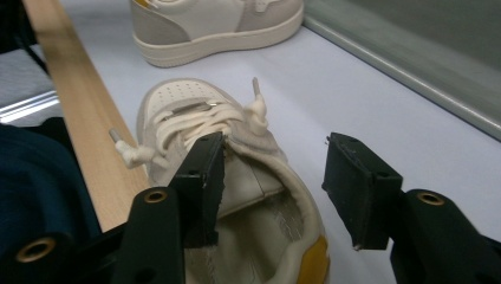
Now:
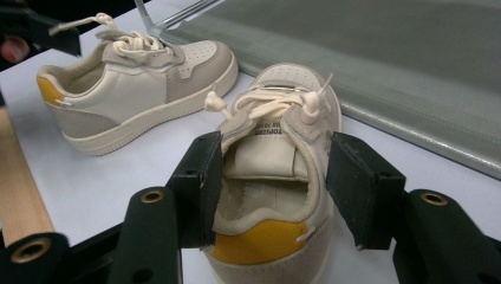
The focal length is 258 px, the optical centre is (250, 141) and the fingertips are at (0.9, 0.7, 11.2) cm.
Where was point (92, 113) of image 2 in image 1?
[173, 21]
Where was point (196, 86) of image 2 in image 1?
[265, 23]
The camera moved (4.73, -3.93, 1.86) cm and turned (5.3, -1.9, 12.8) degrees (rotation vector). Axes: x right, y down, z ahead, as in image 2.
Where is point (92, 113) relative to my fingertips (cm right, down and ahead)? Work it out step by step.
Match in image 1: (173, 21)
Lens distortion: small
Corrected for the turn = (173, 21) rotated by (-5.3, 1.9, -12.8) degrees = (164, 68)
Parallax in x = 164 - 92 = 72 px
Pixels from centre = 164 - 250 = -86 px
Depth = (focal length · move right - pixels from centre · move ahead) / parallax = (258 · 4.73 - (-86) · 1.86) / 72 = (1220.34 - (-159.96)) / 72 = 1380.3 / 72 = 19.2 cm
Right of the camera = (x - centre x) · depth / focal length = (92 - 250) · 19.2 / 258 = -11.8 cm
Down from the camera = (y - centre y) · depth / focal length = (113 - 141) · 19.2 / 258 = -2.1 cm
From the fingertips = (right, down, depth) - fingertips = (-11.8, -2.1, 19.2) - (0.9, 0.7, 11.2) = (-12.7, -2.8, 8.0) cm
Between the fingers? no
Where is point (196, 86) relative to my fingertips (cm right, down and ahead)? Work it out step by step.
Match in image 1: (265, 23)
Lens distortion: small
Corrected for the turn = (265, 23) rotated by (-5.3, 1.9, -12.8) degrees = (250, 49)
Parallax in x = 250 - 196 = 54 px
Pixels from centre = 250 - 250 = 0 px
Depth = (focal length · move right - pixels from centre · move ahead) / parallax = (258 · 4.73 - 0 · 1.86) / 54 = (1220.34 - 0) / 54 = 1220.34 / 54 = 22.6 cm
Right of the camera = (x - centre x) · depth / focal length = (196 - 250) · 22.6 / 258 = -4.7 cm
Down from the camera = (y - centre y) · depth / focal length = (86 - 141) · 22.6 / 258 = -4.8 cm
From the fingertips = (right, down, depth) - fingertips = (-4.7, -4.8, 22.6) - (0.9, 0.7, 11.2) = (-5.6, -5.5, 11.4) cm
Between the fingers? no
